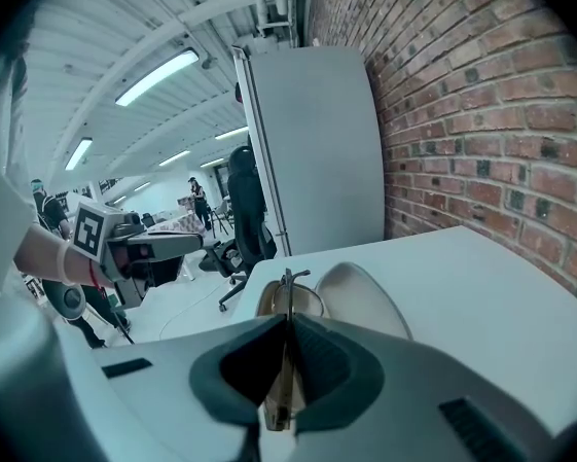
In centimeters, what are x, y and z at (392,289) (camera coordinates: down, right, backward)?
(9.0, 16.3, -20.6)

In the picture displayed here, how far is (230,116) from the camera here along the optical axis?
9.160 feet

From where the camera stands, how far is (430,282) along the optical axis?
19.1 cm

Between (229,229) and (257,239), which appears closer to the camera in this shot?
(257,239)

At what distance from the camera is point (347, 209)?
2.172ft

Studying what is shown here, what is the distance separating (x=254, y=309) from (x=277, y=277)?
85 mm

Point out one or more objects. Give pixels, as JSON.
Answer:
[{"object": "case", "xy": [271, 298]}]

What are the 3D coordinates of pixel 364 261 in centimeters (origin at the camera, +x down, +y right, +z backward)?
(6.1, 15.4, -29.0)

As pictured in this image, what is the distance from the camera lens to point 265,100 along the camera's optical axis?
1.718 ft

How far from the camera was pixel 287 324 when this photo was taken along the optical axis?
99 mm

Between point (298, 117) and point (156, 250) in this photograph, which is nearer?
point (156, 250)

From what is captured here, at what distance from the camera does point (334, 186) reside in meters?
0.632

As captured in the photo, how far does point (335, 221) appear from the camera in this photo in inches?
26.91

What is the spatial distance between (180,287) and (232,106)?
130.64 inches

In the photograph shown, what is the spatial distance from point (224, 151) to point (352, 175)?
377.4 cm

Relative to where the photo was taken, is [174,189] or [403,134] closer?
[403,134]

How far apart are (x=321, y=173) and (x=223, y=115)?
134.02 inches

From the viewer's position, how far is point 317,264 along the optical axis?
318mm
